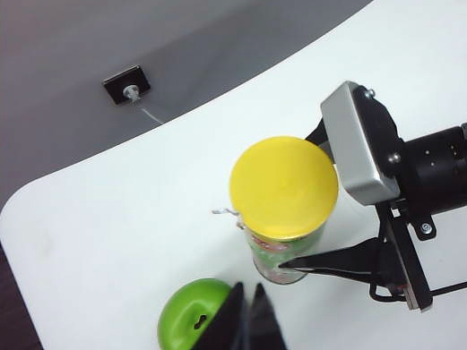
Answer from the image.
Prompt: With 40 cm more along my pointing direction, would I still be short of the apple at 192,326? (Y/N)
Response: N

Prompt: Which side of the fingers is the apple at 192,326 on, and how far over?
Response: 0.074 m to the left

